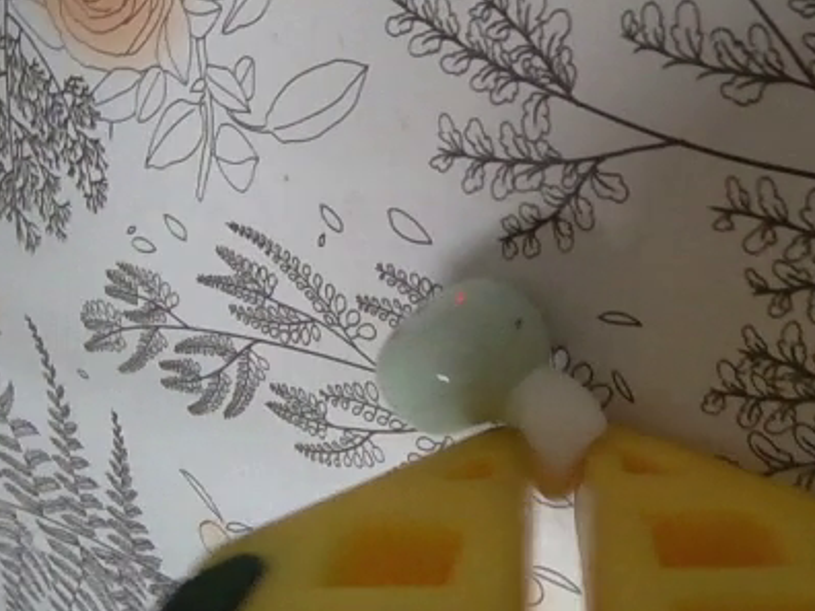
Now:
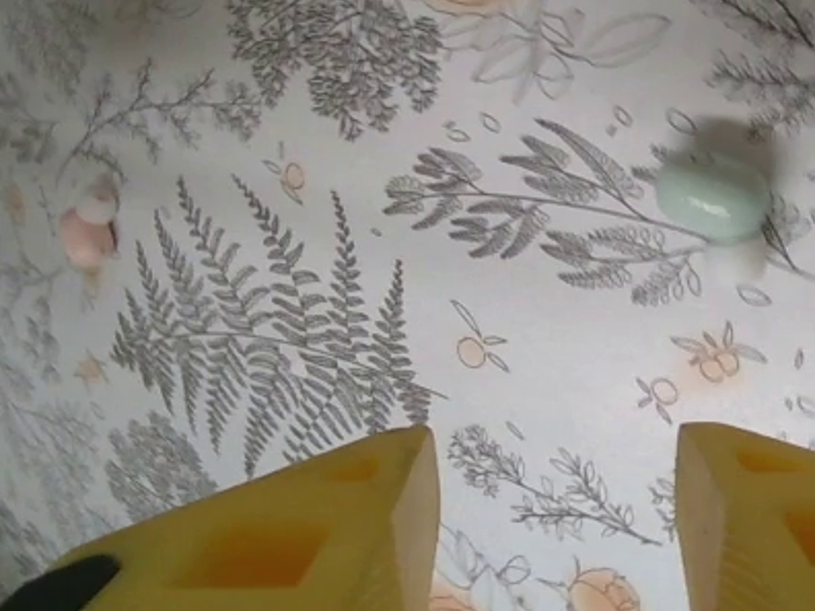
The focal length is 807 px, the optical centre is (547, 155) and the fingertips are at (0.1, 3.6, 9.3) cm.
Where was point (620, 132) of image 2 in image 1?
[332, 242]
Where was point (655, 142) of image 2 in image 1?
[379, 258]
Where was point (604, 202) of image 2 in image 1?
[329, 345]
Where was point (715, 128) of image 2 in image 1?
[455, 237]
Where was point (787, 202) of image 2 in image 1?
[573, 356]
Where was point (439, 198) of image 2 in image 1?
[140, 331]
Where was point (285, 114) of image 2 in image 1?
out of view
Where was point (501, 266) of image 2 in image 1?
[226, 427]
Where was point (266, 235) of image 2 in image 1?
out of view
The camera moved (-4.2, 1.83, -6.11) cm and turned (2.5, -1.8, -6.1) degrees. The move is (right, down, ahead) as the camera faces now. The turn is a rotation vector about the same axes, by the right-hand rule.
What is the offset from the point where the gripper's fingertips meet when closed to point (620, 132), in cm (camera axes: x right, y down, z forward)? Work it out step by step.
Match in image 1: (332, 242)
Lens distortion: small
With the camera's turn undone = (332, 242) rotated by (-2.5, 1.8, 6.1) degrees = (348, 255)
Parallax in x = 348 - 620 = -272 px
Pixels from centre = 348 - 547 = -199 px
Depth = (focal length * move right - pixels from centre * move ahead) / parallax = (807 * (-4.2) - (-199) * (-6.11)) / (-272) = (-3389.4 - 1215.89) / (-272) = -4605.29 / (-272) = 16.9 cm
Right of the camera = (x - centre x) * depth / focal length = (620 - 547) * 16.9 / 807 = 1.5 cm
Down from the camera = (y - centre y) * depth / focal length = (132 - 155) * 16.9 / 807 = -0.5 cm
Offset = (right, down, depth) - fingertips = (1.5, -0.5, 16.9) - (0.1, 3.6, 9.3) = (1.4, -4.1, 7.6) cm
Between the fingers? no
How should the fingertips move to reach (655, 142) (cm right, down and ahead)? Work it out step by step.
Match in image 1: (379, 258)
Lens distortion: small
With the camera's turn undone = (379, 258) rotated by (-2.5, 1.8, 6.1) degrees = (392, 276)
Parallax in x = 392 - 655 = -263 px
Pixels from centre = 392 - 547 = -155 px
Depth = (focal length * move right - pixels from centre * move ahead) / parallax = (807 * (-4.2) - (-155) * (-6.11)) / (-263) = (-3389.4 - 947.05) / (-263) = -4336.45 / (-263) = 16.5 cm
Right of the camera = (x - centre x) * depth / focal length = (655 - 547) * 16.5 / 807 = 2.2 cm
Down from the camera = (y - centre y) * depth / focal length = (142 - 155) * 16.5 / 807 = -0.3 cm
Offset = (right, down, depth) - fingertips = (2.2, -0.3, 16.5) - (0.1, 3.6, 9.3) = (2.1, -3.9, 7.2) cm
Between the fingers? no
